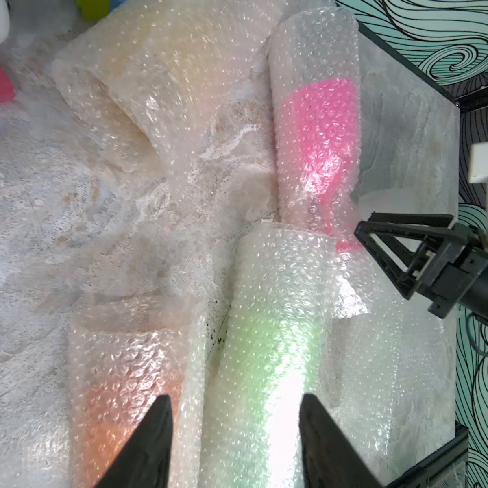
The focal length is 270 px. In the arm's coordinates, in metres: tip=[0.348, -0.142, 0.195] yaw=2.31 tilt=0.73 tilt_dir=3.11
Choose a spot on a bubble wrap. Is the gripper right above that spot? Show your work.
Bubble wrap: at (136, 353)
Going straight down, the gripper lands at: (155, 333)
Error right in the image ≈ -0.012 m
Error up in the image ≈ -0.010 m
Image right, in the arm's axes = (cos(yaw), sin(yaw)) = (cos(2.31), sin(2.31)) = (-0.674, 0.739)
Image up, in the arm's axes = (-sin(yaw), cos(yaw)) = (-0.739, -0.674)
Move = error right × image right + error up × image up = -0.012 × (-0.674, 0.739) + (-0.010) × (-0.739, -0.674) = (0.015, -0.002) m
New position = tip + move = (0.348, -0.142) + (0.015, -0.002) = (0.363, -0.144) m
Distance to move = √(0.015² + (-0.002)²) = 0.015 m
Lined up (within 0.02 m)? 0.015 < 0.02, so yes
